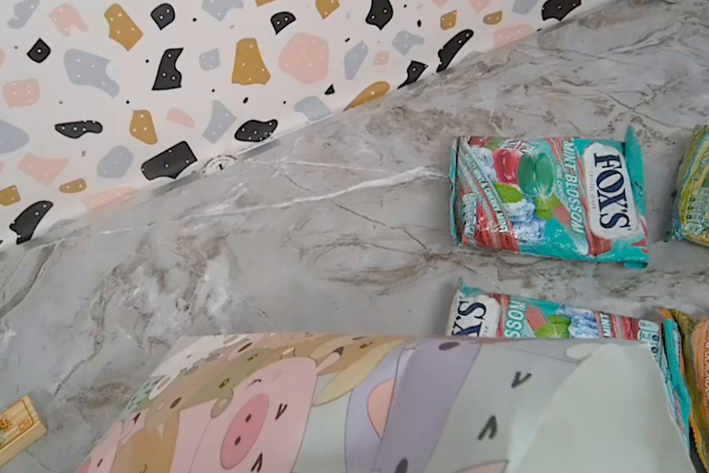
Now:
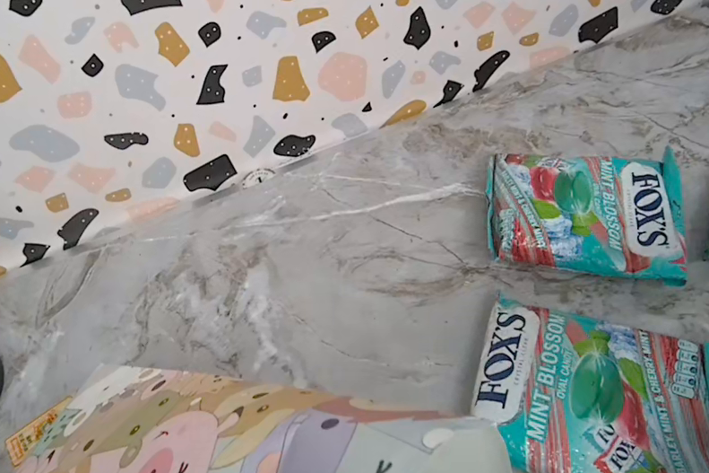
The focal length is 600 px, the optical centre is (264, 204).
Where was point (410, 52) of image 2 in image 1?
[372, 32]
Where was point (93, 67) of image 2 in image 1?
[39, 53]
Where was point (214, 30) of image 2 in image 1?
[167, 11]
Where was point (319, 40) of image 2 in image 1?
[278, 21]
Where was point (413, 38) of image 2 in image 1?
[375, 17]
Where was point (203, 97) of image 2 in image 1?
[159, 82]
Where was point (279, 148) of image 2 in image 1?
[240, 133]
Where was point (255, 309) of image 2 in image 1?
[215, 302]
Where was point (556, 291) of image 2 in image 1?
[519, 276]
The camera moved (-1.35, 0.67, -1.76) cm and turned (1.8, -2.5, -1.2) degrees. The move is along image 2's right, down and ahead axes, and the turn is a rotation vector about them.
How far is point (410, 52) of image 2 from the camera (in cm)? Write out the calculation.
Same point in image 1: (372, 32)
Lens distortion: small, but non-square pixels can throw off triangulation
Estimated depth ≈ 66.3 cm
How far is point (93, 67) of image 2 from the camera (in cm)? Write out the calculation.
Same point in image 1: (39, 53)
Lens distortion: small, but non-square pixels can throw off triangulation
Estimated depth ≈ 55.5 cm
